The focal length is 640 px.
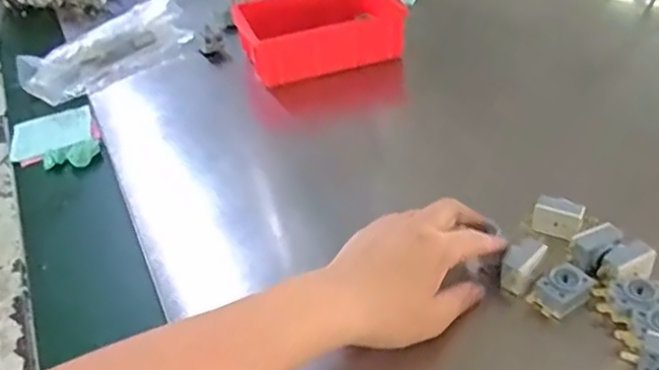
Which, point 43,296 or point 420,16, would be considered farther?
point 420,16

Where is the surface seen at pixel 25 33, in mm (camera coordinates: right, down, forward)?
(-533, -265, 1138)

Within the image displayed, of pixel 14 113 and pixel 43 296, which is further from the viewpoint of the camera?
pixel 14 113

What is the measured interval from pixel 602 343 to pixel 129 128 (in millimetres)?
526

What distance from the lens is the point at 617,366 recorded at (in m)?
0.439

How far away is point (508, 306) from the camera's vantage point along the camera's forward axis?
0.485m

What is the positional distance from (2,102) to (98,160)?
24.0 centimetres

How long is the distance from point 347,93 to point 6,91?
47.3 cm

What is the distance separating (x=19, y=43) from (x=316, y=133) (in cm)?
65.1

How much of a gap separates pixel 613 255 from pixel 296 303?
0.259 m

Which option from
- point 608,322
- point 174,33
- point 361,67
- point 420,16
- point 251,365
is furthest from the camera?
point 420,16

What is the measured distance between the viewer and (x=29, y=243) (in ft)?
2.023

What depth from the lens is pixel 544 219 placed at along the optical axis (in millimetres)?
532

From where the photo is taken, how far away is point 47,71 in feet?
2.785

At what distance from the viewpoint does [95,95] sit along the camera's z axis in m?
0.813

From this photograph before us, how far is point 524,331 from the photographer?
18.49 inches

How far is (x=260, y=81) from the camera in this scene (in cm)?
79.4

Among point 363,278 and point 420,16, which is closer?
point 363,278

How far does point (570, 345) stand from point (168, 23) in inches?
27.77

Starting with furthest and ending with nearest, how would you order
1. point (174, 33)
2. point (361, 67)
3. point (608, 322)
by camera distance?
point (174, 33) > point (361, 67) > point (608, 322)

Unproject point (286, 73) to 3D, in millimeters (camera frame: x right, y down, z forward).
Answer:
(-52, -135, 773)

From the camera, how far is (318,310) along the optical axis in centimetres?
37.9

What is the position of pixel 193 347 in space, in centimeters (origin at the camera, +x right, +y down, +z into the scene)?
(-7.2, 8.6, 34.3)
